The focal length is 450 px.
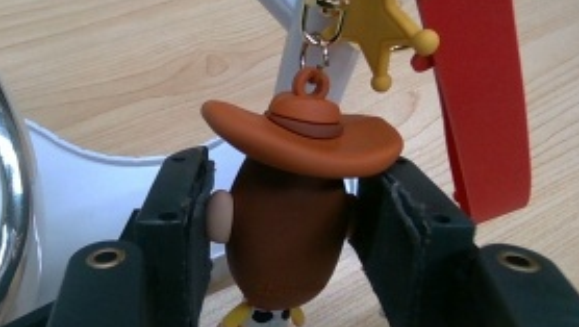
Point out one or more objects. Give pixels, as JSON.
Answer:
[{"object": "red strap", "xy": [469, 57]}]

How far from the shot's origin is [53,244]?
143 mm

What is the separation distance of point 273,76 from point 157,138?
6.7 centimetres

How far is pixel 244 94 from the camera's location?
0.211m

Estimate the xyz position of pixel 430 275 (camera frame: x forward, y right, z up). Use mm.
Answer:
(75, 22, -18)

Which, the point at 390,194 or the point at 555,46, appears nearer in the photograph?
the point at 390,194

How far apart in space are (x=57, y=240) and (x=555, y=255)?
0.186 m

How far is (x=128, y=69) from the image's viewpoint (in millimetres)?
207

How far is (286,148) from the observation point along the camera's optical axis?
0.249 feet

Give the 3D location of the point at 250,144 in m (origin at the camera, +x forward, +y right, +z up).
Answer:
(0.077, -0.007, 0.003)

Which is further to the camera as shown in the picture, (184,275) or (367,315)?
(367,315)

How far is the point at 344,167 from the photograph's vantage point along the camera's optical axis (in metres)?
0.078

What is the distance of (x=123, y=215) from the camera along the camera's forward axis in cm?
15.1

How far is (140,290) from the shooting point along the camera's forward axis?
0.194 ft

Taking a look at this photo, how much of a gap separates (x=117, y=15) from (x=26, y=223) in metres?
0.173

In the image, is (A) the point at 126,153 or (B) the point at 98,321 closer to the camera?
(B) the point at 98,321

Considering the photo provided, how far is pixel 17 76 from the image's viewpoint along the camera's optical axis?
0.633 ft

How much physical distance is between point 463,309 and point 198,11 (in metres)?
0.211
